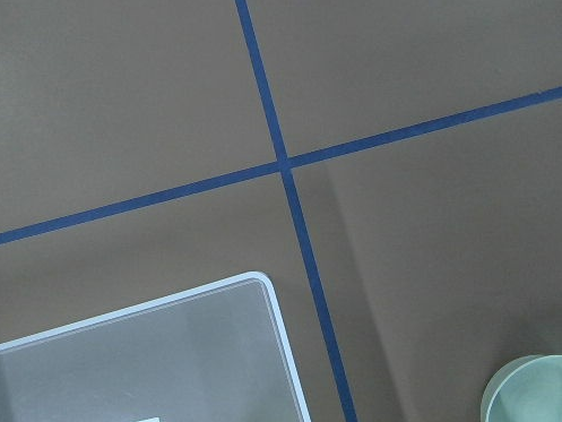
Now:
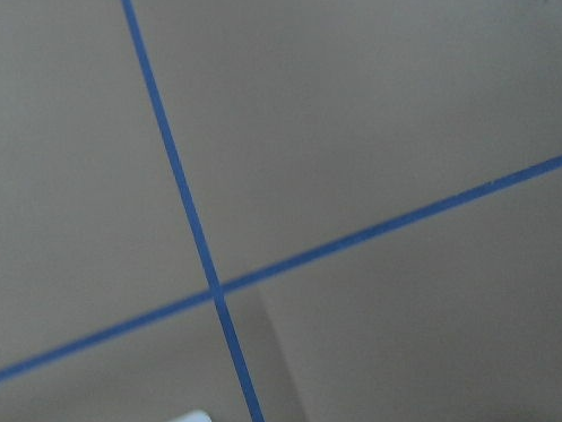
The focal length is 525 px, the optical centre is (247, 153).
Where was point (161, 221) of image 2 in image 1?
[233, 90]
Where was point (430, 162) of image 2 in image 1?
[517, 56]
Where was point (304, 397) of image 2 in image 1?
[361, 271]
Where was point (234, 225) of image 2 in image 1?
[308, 101]
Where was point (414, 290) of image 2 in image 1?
[483, 181]
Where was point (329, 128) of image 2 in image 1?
[417, 11]
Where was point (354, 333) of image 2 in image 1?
[417, 216]
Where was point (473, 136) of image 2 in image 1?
out of view
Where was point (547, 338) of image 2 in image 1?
out of view
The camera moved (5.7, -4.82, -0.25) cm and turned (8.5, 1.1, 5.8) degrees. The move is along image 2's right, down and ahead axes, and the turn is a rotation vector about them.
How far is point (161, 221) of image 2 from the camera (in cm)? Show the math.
Match in image 1: (233, 90)
Lens distortion: small
Without the rotation = (233, 90) rotated by (-8.5, -1.1, -5.8) degrees = (221, 170)
Parallax in x = 221 - 161 = 60 px
Pixels from centre = 221 - 247 = -26 px
Depth = (focal length × move right - pixels from centre × move ahead) / parallax = (525 × 5.7 - (-26) × (-0.25)) / 60 = (2992.5 - 6.5) / 60 = 2986 / 60 = 49.8 cm
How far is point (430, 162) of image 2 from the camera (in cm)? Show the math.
Match in image 1: (517, 56)
Lens distortion: small
Without the rotation = (517, 56) rotated by (-8.5, -1.1, -5.8) degrees = (492, 110)
Parallax in x = 492 - 430 = 62 px
Pixels from centre = 492 - 247 = 245 px
Depth = (focal length × move right - pixels from centre × move ahead) / parallax = (525 × 5.7 - 245 × (-0.25)) / 62 = (2992.5 - (-61.25)) / 62 = 3053.75 / 62 = 49.3 cm
